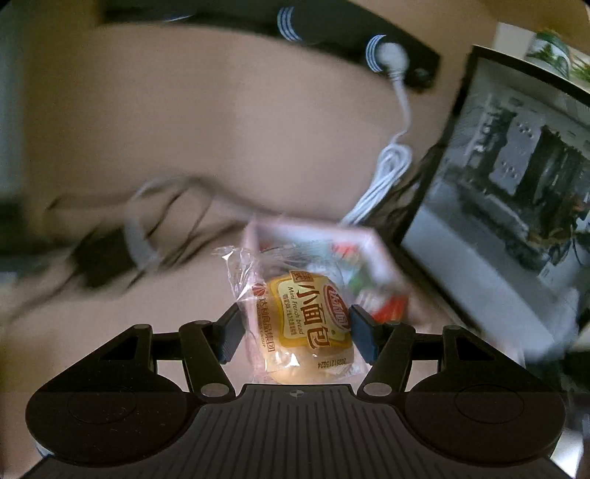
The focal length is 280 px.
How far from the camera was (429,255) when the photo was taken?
0.427m

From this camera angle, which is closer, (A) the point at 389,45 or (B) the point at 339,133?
(A) the point at 389,45

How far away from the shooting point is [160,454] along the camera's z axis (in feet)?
0.119

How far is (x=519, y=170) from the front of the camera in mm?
271

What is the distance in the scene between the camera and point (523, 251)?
0.298 m

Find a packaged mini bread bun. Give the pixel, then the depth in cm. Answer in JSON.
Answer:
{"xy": [305, 324], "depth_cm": 12.8}

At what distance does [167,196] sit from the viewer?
0.339 metres

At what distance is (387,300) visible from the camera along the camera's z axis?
28.8 cm

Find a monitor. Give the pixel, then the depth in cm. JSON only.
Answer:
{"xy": [516, 206], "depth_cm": 29.1}

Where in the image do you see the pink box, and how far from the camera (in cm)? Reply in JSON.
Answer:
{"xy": [372, 251], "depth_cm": 40.8}

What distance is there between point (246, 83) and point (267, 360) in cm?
30.2

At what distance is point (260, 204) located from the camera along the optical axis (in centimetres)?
41.1

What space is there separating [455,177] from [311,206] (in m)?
0.244

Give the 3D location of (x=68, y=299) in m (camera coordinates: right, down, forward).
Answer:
(-0.275, 0.066, 0.244)

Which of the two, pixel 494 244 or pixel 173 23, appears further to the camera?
pixel 494 244

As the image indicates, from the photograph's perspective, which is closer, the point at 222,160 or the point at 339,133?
the point at 222,160

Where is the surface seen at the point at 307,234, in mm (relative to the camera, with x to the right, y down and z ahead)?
(17, -14, 396)

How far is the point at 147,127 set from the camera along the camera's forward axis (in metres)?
0.271

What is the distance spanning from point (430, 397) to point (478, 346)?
0.113 ft

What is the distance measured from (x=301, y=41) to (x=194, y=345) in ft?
1.071

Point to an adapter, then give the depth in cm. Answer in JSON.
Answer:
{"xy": [107, 258], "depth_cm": 27.5}
